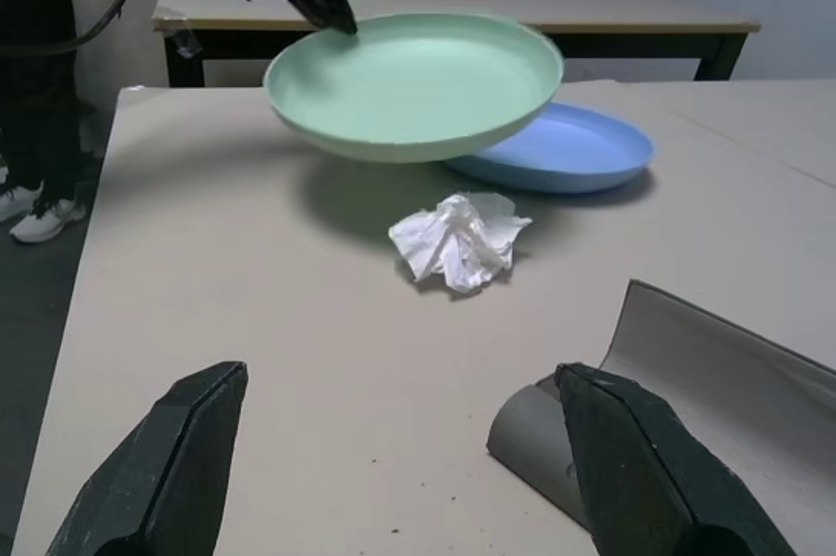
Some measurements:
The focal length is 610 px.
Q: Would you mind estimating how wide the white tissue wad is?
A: I'd estimate 5.1 cm.
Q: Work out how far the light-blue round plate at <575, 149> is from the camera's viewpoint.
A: Roughly 52.0 cm.
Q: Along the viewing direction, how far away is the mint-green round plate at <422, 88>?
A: Depth: 41.1 cm.
